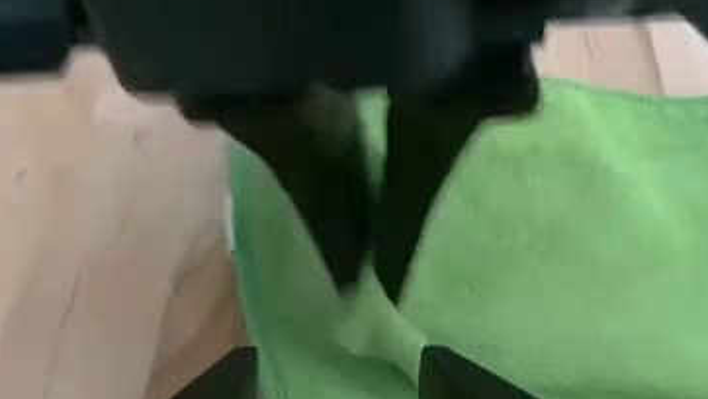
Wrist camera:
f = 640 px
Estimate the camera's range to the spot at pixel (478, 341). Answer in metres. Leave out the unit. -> 0.192
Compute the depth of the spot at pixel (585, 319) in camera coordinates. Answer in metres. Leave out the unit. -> 0.204
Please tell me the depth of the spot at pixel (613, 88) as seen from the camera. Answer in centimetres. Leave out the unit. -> 28.4
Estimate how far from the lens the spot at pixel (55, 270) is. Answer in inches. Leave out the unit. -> 7.2
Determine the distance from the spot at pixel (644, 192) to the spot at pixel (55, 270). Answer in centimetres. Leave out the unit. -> 20.2
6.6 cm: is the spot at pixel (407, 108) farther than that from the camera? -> Yes
